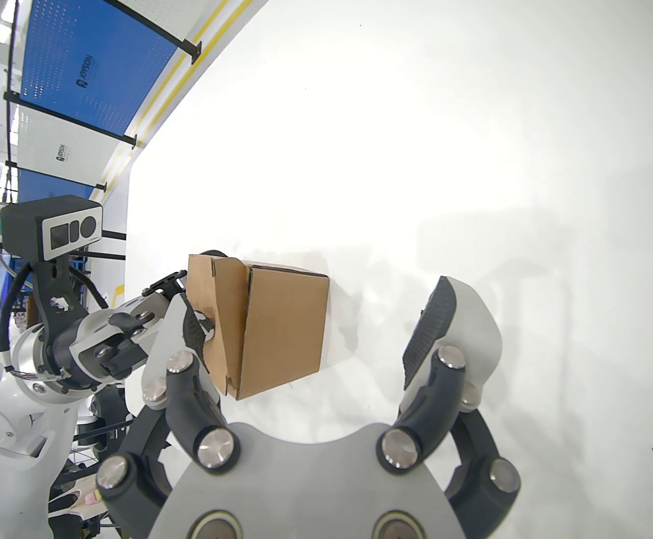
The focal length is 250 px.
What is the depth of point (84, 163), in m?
2.145
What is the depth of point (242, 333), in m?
0.156
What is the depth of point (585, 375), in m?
0.110
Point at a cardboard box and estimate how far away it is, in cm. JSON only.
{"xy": [268, 313], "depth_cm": 16.4}
